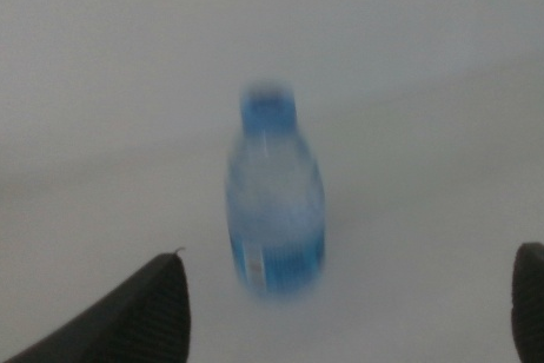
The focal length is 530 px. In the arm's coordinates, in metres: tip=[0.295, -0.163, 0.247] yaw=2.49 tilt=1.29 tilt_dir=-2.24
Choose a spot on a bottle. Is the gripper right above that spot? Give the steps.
Bottle: pixel (273, 223)
Going straight down, the gripper lands: below the picture
Offset right in the picture ≈ -0.034 m
Offset up in the picture ≈ 0.160 m
Picture right, in the arm's axes = (cos(yaw), sin(yaw)) = (cos(2.49), sin(2.49)) = (-0.795, 0.606)
Picture up, in the arm's axes = (-sin(yaw), cos(yaw)) = (-0.606, -0.795)
Move = offset right × picture right + offset up × picture up = -0.034 × (-0.795, 0.606) + 0.160 × (-0.606, -0.795) = (-0.070, -0.148) m
New position = tip + move = (0.295, -0.163) + (-0.070, -0.148) = (0.225, -0.311) m
Distance to move = √((-0.070)² + (-0.148)²) = 0.164 m
Lined up (within 0.02 m)? 0.164 ≥ 0.02, so no
